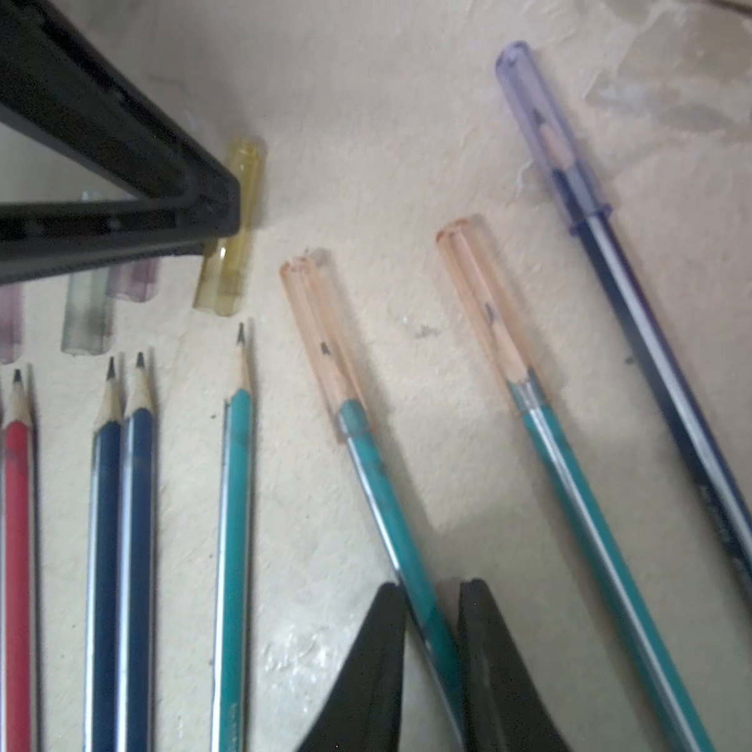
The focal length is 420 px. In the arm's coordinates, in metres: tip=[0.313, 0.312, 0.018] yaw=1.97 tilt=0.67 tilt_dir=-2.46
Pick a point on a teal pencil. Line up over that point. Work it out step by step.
Teal pencil: pixel (228, 724)
Spot straight below the gripper: (437, 610)
Gap right in the picture ≈ -0.052 m
Gap up in the picture ≈ -0.029 m
Picture right, in the arm's axes = (cos(yaw), sin(yaw)) = (cos(1.97), sin(1.97)) = (-0.389, 0.921)
Picture up, in the arm's axes = (-sin(yaw), cos(yaw)) = (-0.921, -0.389)
Move = gap right × picture right + gap up × picture up = -0.052 × (-0.389, 0.921) + (-0.029) × (-0.921, -0.389) = (0.047, -0.037) m
Target = tip + move = (0.313, 0.312) + (0.047, -0.037) = (0.360, 0.275) m
Length of the move = √(0.047² + (-0.037)²) = 0.060 m
Already lined up (within 0.02 m)? 0.060 ≥ 0.02, so no
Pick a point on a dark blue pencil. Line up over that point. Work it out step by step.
Dark blue pencil: pixel (136, 615)
Spot straight below the gripper: (437, 610)
Gap right in the picture ≈ -0.082 m
Gap up in the picture ≈ -0.008 m
Picture right, in the arm's axes = (cos(yaw), sin(yaw)) = (cos(1.97), sin(1.97)) = (-0.389, 0.921)
Picture up, in the arm's axes = (-sin(yaw), cos(yaw)) = (-0.921, -0.389)
Move = gap right × picture right + gap up × picture up = -0.082 × (-0.389, 0.921) + (-0.008) × (-0.921, -0.389) = (0.039, -0.072) m
Target = tip + move = (0.313, 0.312) + (0.039, -0.072) = (0.352, 0.240) m
Length of the move = √(0.039² + (-0.072)²) = 0.082 m
Already lined up (within 0.02 m)? 0.082 ≥ 0.02, so no
